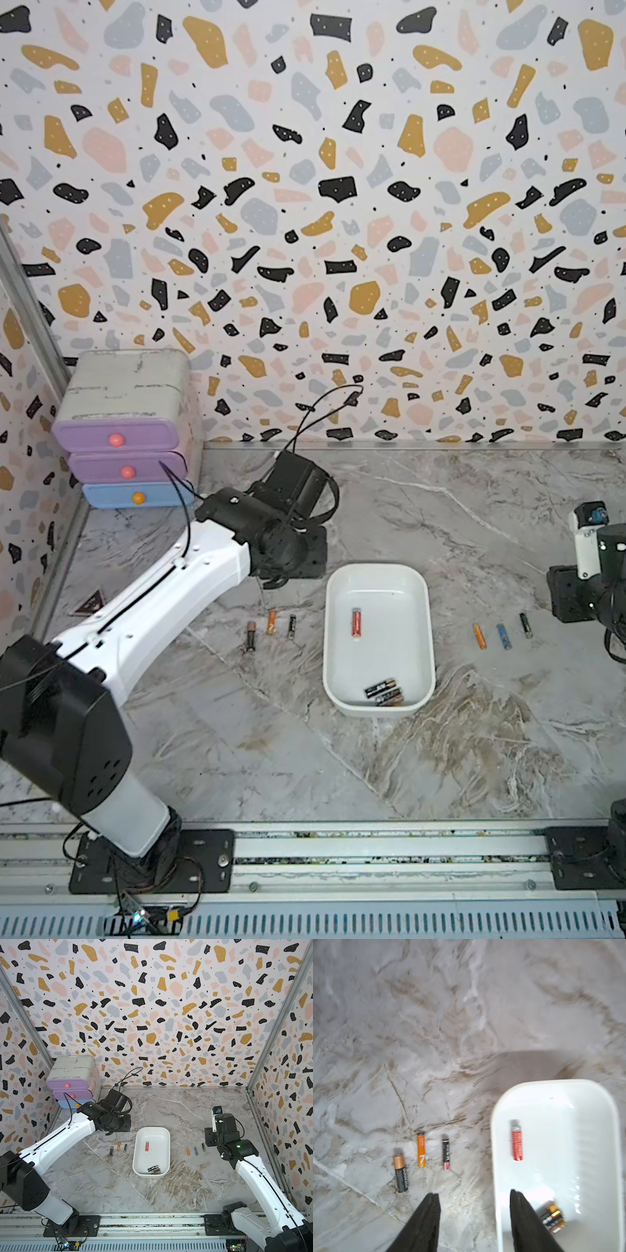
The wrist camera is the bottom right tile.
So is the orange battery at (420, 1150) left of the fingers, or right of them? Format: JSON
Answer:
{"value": "left"}
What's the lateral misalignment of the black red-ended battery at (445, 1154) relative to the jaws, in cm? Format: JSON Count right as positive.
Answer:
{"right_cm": -4.3}
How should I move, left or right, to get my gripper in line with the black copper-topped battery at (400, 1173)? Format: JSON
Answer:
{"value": "left"}
